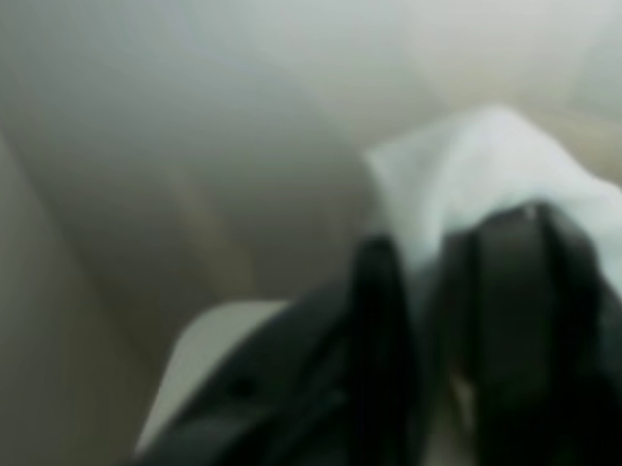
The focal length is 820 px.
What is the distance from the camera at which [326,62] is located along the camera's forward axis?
2.375 feet

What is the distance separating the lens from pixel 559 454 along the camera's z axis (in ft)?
0.293

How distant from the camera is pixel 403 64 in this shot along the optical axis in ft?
2.295

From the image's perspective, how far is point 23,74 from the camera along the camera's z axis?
839 mm

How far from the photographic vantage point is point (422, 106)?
2.378 feet

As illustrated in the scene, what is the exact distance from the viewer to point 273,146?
0.809 meters

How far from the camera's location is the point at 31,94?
2.805ft

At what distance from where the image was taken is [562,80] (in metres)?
0.663

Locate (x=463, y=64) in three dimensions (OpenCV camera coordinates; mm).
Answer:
(128, -138, 681)

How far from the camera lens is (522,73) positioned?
0.671 meters
